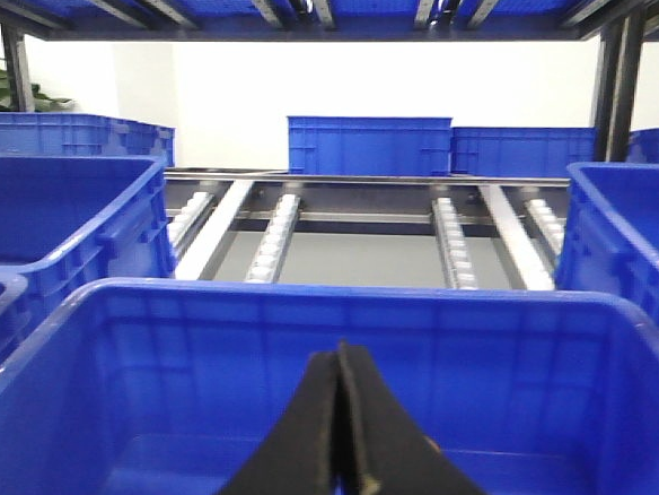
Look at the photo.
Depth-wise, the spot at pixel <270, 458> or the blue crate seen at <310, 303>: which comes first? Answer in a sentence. The spot at pixel <270, 458> is in front.
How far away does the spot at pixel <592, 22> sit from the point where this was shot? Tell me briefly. About 63.9 in from the camera.
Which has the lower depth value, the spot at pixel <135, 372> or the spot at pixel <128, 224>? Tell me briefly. Should be the spot at pixel <135, 372>.
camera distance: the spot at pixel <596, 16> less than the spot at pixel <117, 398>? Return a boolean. false
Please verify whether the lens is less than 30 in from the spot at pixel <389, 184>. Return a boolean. false
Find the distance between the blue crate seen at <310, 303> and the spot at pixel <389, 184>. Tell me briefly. Just about 25.5 in.
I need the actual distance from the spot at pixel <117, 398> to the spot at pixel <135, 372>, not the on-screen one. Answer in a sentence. That's roughly 1.0 in.
